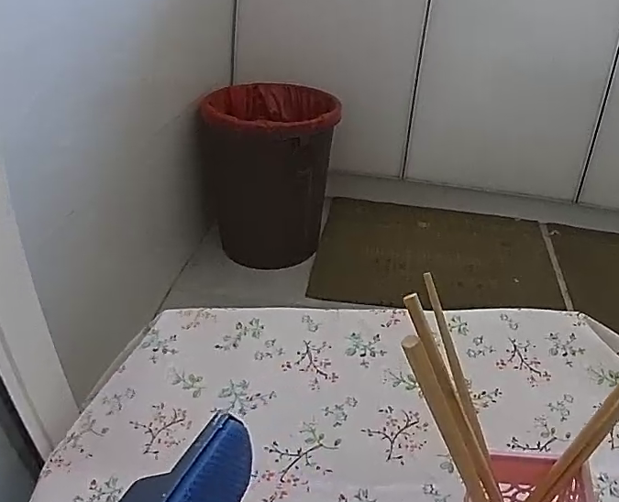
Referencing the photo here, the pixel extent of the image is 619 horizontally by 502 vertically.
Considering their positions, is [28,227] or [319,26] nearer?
[28,227]

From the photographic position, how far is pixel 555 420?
44.3 centimetres

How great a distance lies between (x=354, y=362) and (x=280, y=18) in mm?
813

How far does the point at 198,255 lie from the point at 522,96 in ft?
2.367

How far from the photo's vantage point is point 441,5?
99.9 centimetres

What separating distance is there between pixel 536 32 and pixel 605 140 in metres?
0.286

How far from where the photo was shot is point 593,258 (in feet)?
3.667

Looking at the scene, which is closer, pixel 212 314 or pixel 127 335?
pixel 212 314

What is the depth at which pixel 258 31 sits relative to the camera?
3.613 feet

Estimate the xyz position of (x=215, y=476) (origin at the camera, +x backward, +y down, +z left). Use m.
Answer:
(-0.103, 0.043, 0.020)

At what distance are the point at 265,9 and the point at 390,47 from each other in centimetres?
26.7

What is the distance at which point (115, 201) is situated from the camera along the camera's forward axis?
773mm

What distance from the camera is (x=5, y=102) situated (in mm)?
497

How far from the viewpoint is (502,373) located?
0.486m

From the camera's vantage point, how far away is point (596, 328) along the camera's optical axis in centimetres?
56.2

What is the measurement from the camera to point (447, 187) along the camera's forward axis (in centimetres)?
121.3

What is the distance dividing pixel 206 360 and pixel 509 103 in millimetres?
849

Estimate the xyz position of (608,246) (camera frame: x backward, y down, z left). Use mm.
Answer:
(-1158, -12, -674)

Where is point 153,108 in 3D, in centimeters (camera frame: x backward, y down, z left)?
(-84.2, -21.5, 25.2)

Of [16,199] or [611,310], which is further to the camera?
[611,310]

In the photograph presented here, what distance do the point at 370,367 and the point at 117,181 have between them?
0.474 meters

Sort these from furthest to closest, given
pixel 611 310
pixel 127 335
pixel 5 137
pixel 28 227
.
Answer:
pixel 611 310, pixel 127 335, pixel 28 227, pixel 5 137

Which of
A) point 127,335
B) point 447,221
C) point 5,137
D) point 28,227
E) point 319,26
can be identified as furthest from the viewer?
point 447,221
